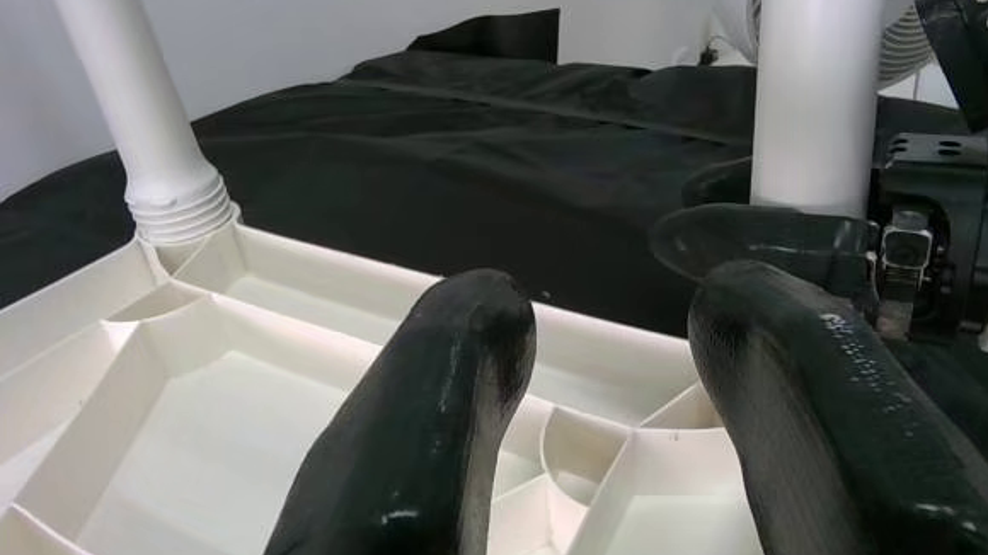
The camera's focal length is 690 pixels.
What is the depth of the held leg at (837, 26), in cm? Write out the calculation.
Physical size ≈ 3.8 cm
Opposite edges: (759, 21), (881, 29)
Size in pixels = √((881 - 759)² + (29 - 21)²) = 122 px
Depth = focal length × physical size / size in pixels = 690 × 3.8 / 122 = 21.5 cm
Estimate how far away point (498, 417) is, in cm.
7.9
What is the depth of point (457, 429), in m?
0.063
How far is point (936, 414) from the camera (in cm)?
6.1
